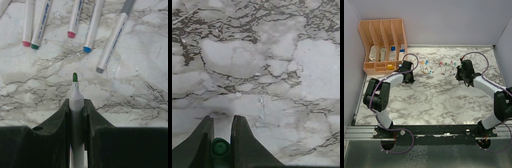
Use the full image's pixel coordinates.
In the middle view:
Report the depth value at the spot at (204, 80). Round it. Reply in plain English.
The spot at (204, 80) sits about 0.15 m away.
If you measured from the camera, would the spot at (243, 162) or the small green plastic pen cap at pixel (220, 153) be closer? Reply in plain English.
That would be the spot at (243, 162).
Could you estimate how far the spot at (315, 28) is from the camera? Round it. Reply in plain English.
I'd estimate 0.16 m.
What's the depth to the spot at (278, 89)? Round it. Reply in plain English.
Depth: 0.16 m.
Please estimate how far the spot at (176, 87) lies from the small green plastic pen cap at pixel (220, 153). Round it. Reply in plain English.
About 0.05 m.
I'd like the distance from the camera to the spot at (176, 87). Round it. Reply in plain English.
That's 0.14 m.
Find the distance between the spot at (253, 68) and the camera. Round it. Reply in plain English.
It's 0.15 m away.
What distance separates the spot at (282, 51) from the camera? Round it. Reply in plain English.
Roughly 0.15 m.
